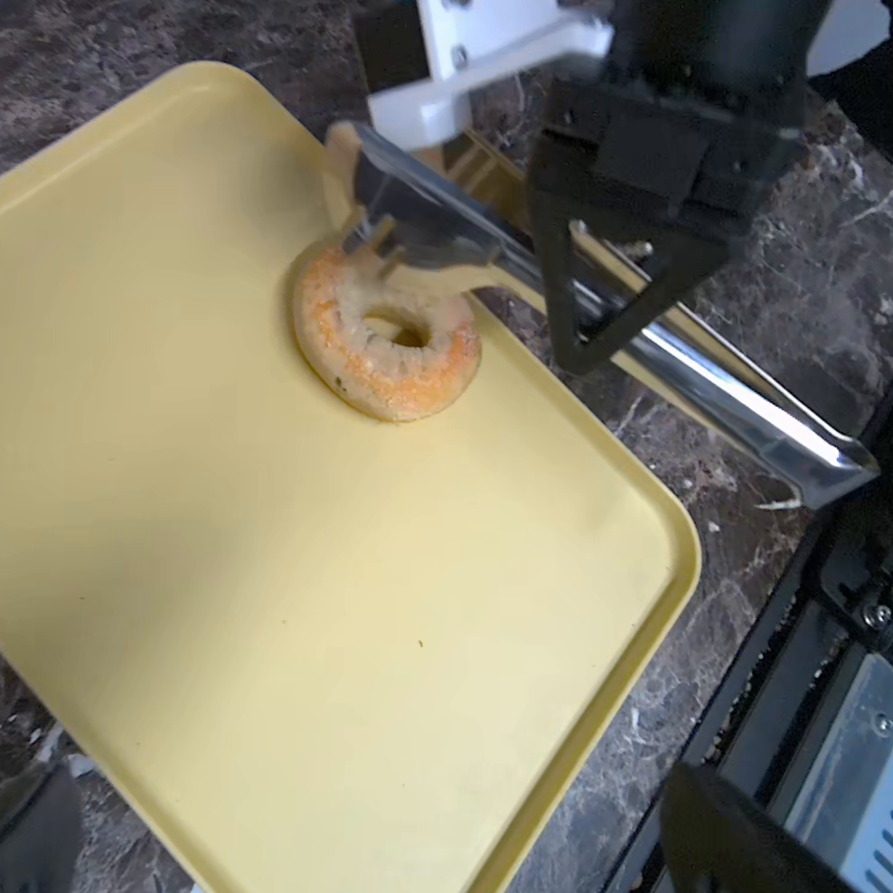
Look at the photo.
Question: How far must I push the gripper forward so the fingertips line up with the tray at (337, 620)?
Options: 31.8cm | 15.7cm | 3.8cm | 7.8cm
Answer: 15.7cm

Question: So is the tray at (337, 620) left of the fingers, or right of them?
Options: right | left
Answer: left

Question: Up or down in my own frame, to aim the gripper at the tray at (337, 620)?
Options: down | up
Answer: down

